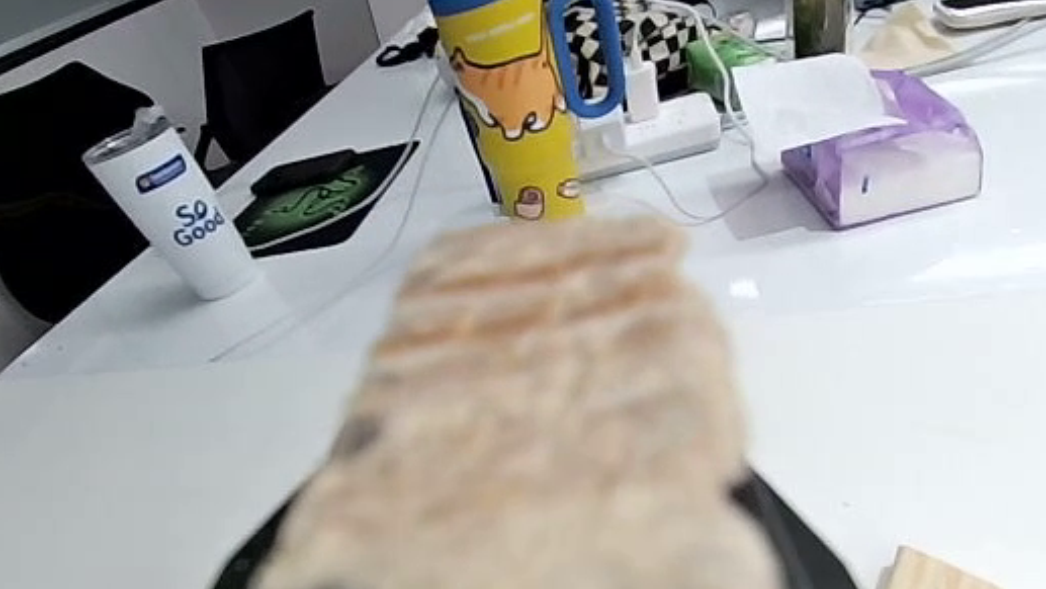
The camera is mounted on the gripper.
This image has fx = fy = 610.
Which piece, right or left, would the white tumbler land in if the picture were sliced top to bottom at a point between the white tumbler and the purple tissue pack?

left

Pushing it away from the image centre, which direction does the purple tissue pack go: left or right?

right

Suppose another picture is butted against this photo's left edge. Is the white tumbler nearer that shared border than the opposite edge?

yes

